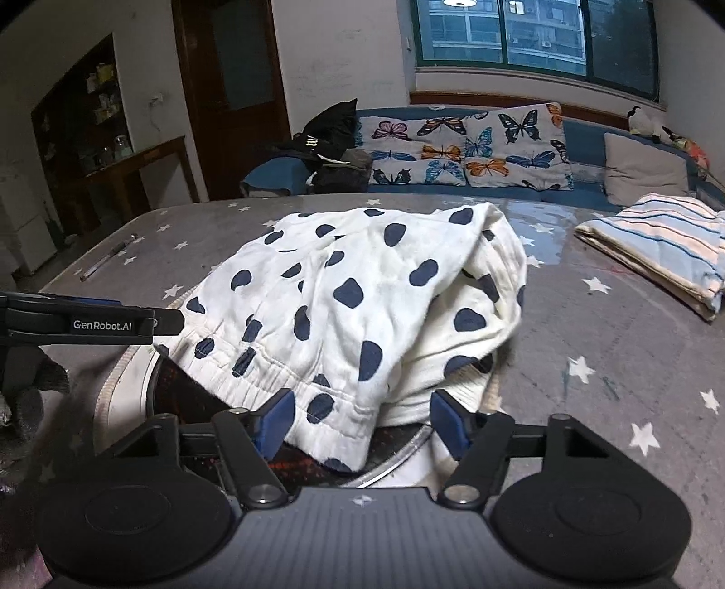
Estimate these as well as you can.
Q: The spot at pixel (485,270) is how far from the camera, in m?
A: Looks like 0.209m.
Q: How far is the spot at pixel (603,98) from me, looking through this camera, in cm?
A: 161.7cm.
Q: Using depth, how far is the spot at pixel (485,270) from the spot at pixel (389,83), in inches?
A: Approximately 79.1in.
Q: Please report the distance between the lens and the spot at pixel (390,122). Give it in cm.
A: The spot at pixel (390,122) sits about 165.1cm away.
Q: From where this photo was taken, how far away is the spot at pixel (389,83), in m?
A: I'd estimate 1.687m.
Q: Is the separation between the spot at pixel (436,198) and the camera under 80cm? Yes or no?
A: yes
